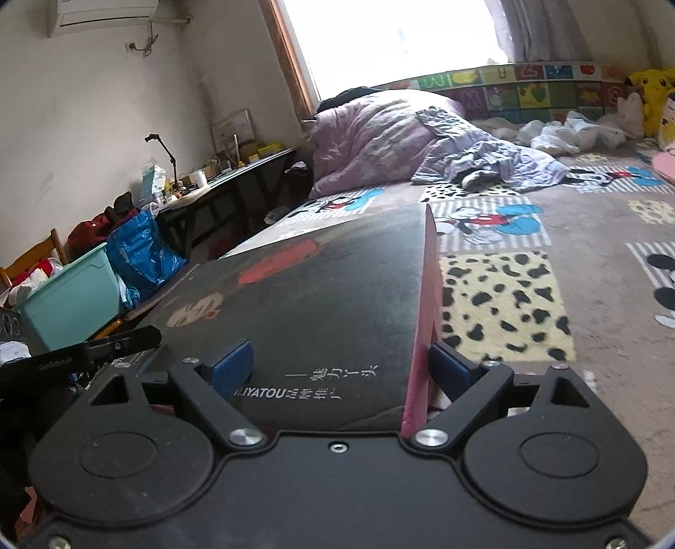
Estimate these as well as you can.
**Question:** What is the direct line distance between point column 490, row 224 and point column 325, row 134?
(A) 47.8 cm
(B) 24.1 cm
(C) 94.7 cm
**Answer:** C

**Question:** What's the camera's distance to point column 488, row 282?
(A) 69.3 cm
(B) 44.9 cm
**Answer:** B

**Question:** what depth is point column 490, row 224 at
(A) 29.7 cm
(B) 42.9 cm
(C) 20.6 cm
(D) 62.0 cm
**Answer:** D

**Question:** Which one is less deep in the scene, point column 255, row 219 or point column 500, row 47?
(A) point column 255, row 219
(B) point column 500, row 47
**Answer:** B

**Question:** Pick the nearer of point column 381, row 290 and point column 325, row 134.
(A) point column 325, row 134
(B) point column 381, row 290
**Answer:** B

